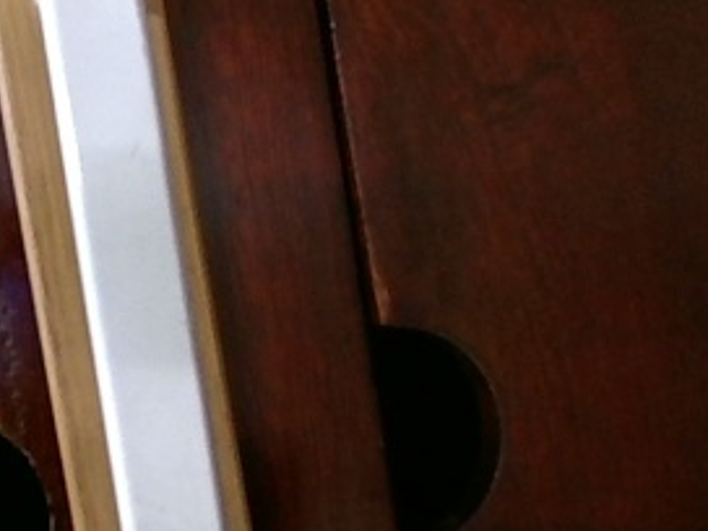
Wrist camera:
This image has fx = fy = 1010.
- farther item, the spot at pixel (485,22) vs the handle at (139,441): The spot at pixel (485,22)
- front-most of the spot at pixel (477,248), the spot at pixel (97,48): The spot at pixel (97,48)
- distance camera to the spot at pixel (409,50): 0.175 meters
- the spot at pixel (352,235) camera range: 0.174 meters
- depth at the spot at pixel (409,277): 0.177 meters
- depth of the spot at pixel (6,394): 0.159 meters
- estimated 3D distance, the handle at (139,441) to the spot at pixel (97,48): 0.053 meters
